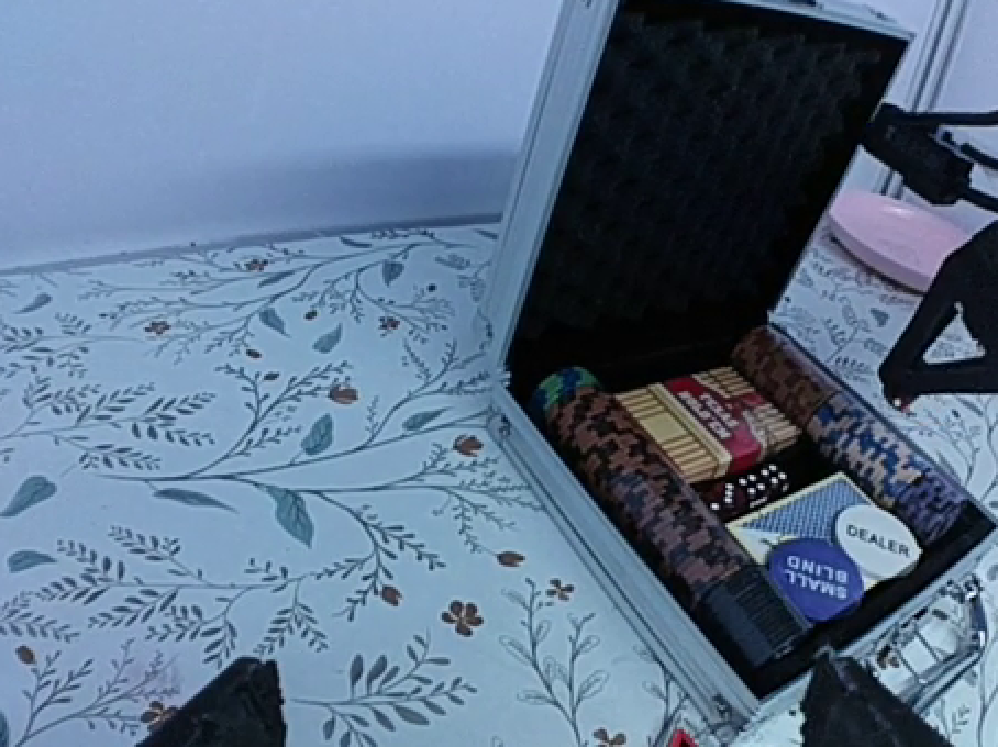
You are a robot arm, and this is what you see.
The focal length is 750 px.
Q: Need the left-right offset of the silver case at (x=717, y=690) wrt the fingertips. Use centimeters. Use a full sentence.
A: To line the gripper up with the silver case, it needs to move 6.5 cm right.
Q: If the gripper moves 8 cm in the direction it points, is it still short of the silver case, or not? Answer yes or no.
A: yes
